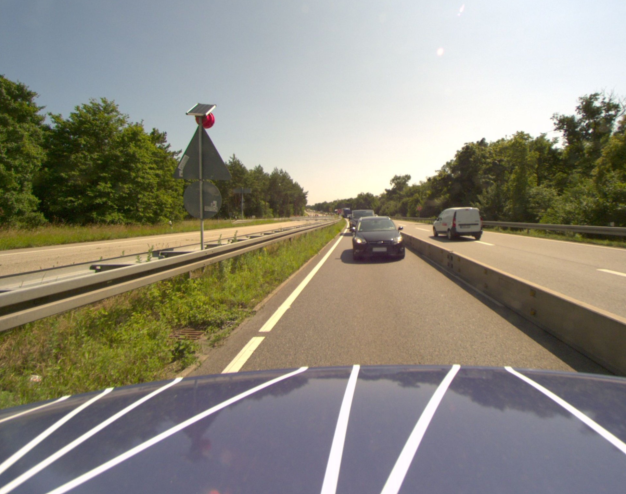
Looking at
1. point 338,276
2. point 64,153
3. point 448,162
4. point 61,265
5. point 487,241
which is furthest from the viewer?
point 448,162

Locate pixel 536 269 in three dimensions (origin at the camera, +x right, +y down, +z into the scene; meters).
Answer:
(6.34, 0.65, 7.56)

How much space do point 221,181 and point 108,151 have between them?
3097 centimetres

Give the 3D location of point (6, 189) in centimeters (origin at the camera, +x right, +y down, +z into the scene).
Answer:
(-1747, -350, 1996)

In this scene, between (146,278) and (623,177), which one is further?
(623,177)

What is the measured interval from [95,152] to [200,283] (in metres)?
28.1

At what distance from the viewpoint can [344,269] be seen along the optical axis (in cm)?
927

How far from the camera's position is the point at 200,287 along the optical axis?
598 cm

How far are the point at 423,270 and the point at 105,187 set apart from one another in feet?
88.2

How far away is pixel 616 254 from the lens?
9023mm

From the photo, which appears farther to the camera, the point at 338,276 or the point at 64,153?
the point at 64,153

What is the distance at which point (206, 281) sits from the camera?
6.22 metres

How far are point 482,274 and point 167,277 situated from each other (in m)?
5.26

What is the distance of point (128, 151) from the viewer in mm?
26910

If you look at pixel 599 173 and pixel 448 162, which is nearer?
pixel 599 173

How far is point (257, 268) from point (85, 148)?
1064 inches

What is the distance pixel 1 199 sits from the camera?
19.5 metres

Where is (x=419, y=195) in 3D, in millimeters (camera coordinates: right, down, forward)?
(27176, -12981, 69880)

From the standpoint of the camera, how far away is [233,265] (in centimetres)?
715

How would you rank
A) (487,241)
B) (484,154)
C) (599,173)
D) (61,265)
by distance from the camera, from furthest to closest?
(484,154) > (599,173) > (487,241) > (61,265)

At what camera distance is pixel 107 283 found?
4.31m

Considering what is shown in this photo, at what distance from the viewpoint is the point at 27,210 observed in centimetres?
2076

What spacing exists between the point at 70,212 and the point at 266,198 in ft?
177
